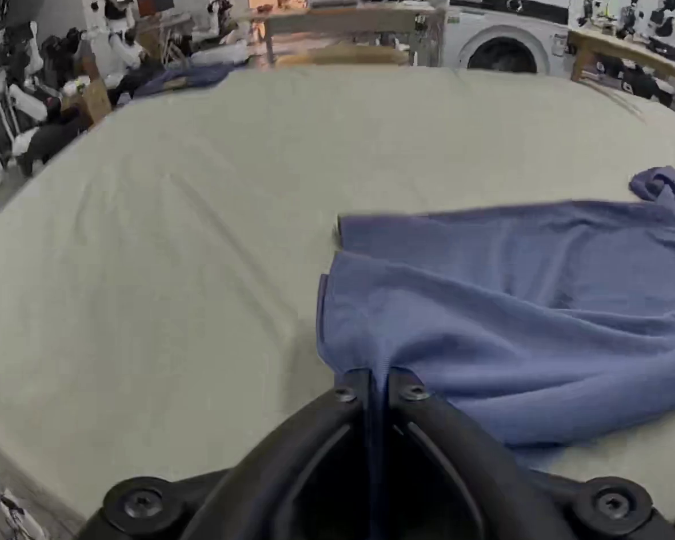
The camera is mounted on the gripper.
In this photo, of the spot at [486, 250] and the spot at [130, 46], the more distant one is the spot at [130, 46].
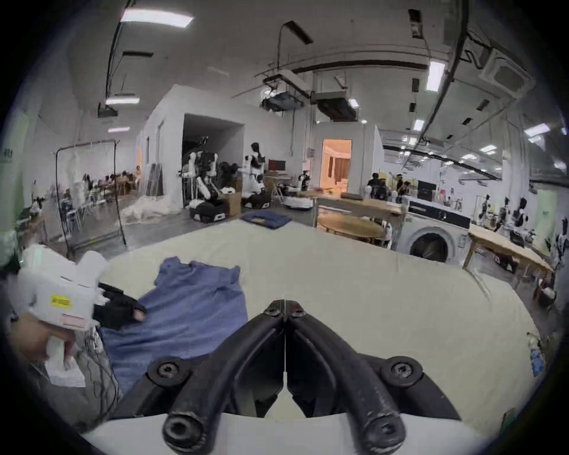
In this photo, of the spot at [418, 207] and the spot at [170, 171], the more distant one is the spot at [170, 171].
